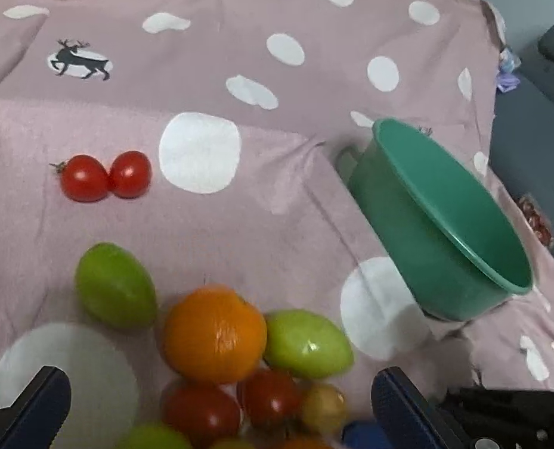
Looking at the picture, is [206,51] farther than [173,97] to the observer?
Yes

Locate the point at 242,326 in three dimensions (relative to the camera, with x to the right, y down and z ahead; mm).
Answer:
(-14, 43, 152)

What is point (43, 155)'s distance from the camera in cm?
19.9

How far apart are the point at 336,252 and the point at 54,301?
184 mm

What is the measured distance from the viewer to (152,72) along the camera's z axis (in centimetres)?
34.7

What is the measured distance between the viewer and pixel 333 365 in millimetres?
177

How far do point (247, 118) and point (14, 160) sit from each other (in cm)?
23.4

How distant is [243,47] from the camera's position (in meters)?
0.500

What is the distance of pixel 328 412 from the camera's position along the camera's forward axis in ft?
0.526

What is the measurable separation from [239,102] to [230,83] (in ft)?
0.136

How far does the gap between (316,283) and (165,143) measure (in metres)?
0.144

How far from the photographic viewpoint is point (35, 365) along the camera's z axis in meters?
0.126

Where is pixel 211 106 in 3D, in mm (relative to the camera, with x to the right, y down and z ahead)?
(-62, -119, 350)

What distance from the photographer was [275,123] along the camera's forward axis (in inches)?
15.34

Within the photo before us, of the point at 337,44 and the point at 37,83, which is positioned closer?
the point at 37,83

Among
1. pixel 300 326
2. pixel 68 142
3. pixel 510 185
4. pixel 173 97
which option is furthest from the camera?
pixel 510 185

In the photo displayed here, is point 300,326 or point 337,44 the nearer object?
point 300,326

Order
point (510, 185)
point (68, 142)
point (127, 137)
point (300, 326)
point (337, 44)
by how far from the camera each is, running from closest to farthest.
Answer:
point (300, 326)
point (68, 142)
point (127, 137)
point (337, 44)
point (510, 185)

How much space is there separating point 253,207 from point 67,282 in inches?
5.83

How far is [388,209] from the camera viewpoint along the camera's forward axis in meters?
0.260

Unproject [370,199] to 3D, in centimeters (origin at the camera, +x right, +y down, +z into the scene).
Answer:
(7.3, -2.0, 27.8)

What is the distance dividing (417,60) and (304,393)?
0.681m

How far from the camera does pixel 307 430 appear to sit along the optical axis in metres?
0.159
